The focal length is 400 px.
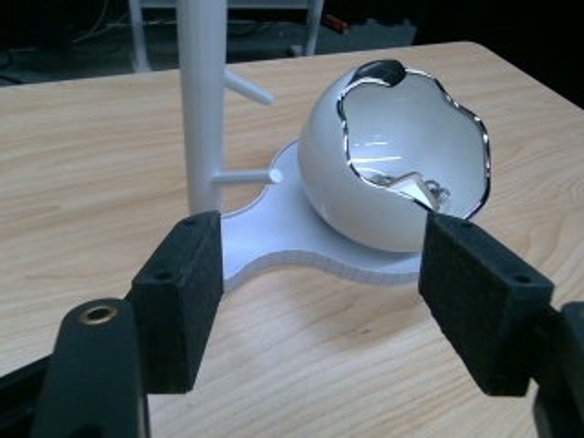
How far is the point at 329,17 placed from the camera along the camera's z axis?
209.1 cm

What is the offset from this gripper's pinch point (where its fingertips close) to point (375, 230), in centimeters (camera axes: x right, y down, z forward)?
(4.2, 0.1, 13.0)

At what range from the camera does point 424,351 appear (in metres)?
0.257

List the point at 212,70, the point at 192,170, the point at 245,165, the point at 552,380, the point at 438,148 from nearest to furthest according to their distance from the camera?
the point at 552,380
the point at 212,70
the point at 192,170
the point at 438,148
the point at 245,165

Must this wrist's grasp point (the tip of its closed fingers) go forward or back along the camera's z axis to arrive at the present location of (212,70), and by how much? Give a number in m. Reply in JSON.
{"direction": "forward", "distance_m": 0.056}

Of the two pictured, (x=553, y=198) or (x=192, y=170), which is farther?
(x=553, y=198)

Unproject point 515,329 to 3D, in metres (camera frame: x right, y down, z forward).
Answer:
(0.040, 0.020, 0.072)

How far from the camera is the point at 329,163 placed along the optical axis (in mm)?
235

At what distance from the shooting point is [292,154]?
1.141ft

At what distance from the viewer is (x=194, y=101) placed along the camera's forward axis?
0.177m

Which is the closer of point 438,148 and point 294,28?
point 438,148

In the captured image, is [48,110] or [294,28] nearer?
[48,110]

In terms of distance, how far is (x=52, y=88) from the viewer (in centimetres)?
37.9

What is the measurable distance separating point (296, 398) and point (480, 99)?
0.442 m

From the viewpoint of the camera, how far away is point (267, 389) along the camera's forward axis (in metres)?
0.225

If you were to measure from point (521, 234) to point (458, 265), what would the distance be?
305mm

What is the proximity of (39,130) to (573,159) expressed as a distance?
1.776 feet

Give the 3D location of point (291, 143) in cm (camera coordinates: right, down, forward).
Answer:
(-0.1, -6.8, 35.5)

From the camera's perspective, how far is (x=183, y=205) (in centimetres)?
30.7

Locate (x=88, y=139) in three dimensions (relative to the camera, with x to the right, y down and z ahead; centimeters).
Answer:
(-17.8, -6.9, 33.9)

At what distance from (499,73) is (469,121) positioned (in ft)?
1.134

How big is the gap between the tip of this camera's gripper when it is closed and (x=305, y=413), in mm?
148

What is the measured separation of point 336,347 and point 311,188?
0.103 metres

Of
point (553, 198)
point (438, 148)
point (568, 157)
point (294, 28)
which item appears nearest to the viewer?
point (438, 148)

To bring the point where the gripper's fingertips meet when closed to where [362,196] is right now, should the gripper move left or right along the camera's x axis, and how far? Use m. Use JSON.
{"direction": "right", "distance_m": 0.032}

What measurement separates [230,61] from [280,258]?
1646 millimetres

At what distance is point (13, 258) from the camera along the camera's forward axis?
25.4 cm
